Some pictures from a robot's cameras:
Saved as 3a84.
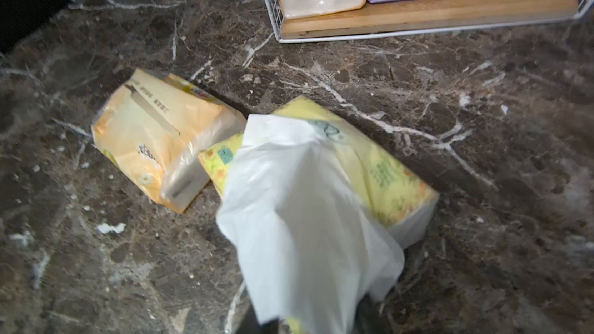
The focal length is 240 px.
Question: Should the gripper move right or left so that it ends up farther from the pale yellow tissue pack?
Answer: right

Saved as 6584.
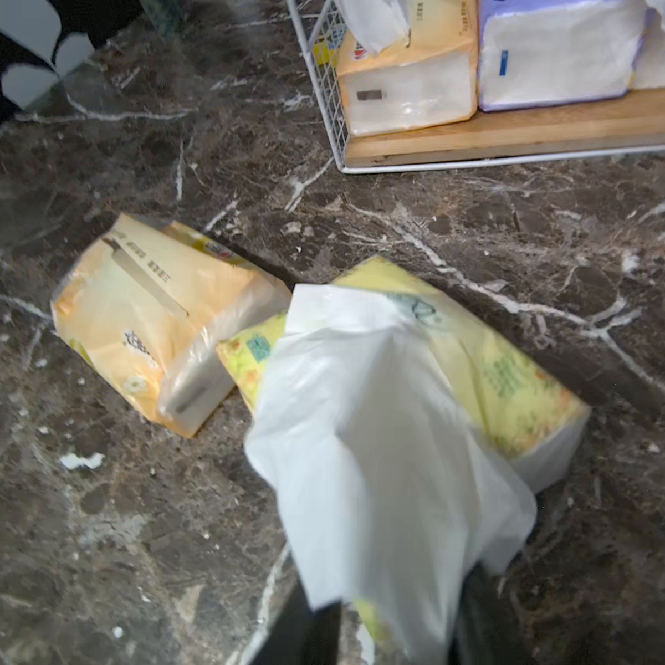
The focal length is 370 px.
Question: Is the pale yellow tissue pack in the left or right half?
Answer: left

